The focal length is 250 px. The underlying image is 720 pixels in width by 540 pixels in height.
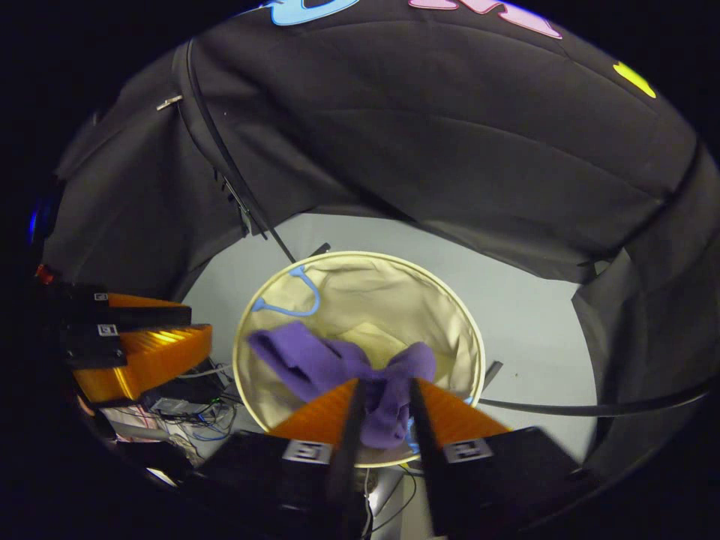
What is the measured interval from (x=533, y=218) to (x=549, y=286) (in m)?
0.309

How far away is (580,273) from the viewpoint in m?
0.641

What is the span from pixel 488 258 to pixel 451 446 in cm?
82.9

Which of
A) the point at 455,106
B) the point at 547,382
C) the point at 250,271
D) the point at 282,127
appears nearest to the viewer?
the point at 455,106

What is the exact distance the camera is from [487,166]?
525 mm

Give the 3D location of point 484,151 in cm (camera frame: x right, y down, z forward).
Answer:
(31.0, -35.2, 49.1)

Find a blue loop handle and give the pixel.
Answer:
(287, 296)

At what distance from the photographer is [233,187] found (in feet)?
2.929

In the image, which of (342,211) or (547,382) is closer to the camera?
(547,382)

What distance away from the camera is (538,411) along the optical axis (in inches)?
17.50

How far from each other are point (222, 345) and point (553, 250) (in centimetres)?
125.5

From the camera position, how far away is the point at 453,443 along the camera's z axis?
0.065m

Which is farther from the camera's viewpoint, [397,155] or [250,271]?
[250,271]

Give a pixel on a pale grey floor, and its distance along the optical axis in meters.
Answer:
(527, 314), 0.642 meters

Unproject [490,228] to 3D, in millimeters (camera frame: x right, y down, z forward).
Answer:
(429, -161, 706)

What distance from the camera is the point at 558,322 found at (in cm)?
60.3

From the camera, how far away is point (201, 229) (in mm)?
918

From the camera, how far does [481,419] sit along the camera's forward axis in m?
0.085

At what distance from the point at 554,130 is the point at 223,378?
1237mm
